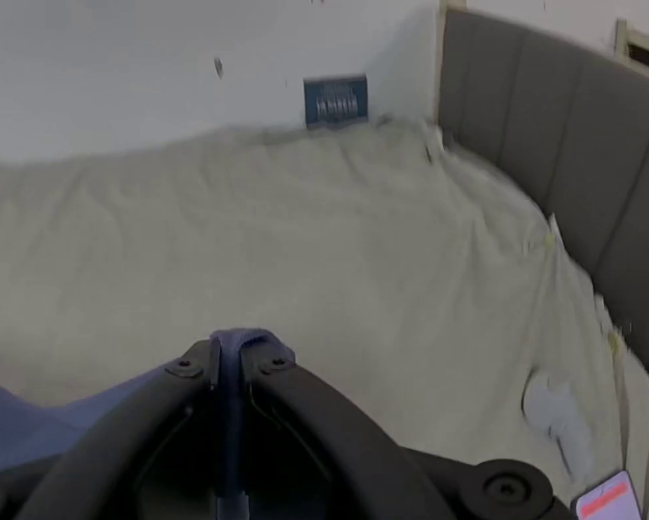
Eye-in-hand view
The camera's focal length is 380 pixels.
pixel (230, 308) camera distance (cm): 48.5
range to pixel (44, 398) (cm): 35.5
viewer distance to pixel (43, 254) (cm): 53.7
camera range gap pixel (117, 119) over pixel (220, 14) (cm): 11.9
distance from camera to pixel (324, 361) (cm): 43.4
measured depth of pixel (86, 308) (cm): 46.3
